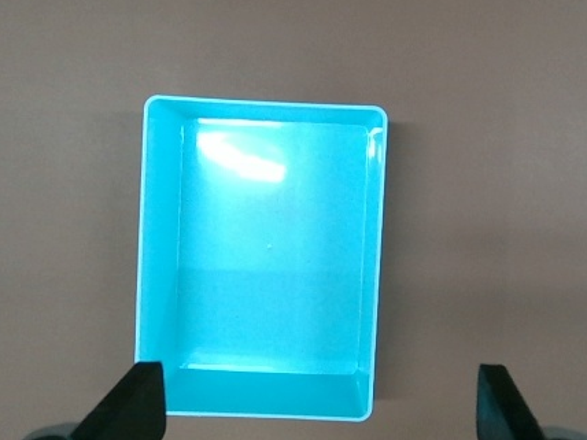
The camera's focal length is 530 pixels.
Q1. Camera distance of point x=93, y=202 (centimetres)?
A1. approx. 65.4 centimetres

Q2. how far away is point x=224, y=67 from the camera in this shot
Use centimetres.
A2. approx. 63.0 centimetres

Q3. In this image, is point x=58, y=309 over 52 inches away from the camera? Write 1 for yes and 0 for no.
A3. 0

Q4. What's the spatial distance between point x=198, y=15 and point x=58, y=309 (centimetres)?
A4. approx. 38.4 centimetres

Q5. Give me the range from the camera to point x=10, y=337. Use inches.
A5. approx. 26.5 inches

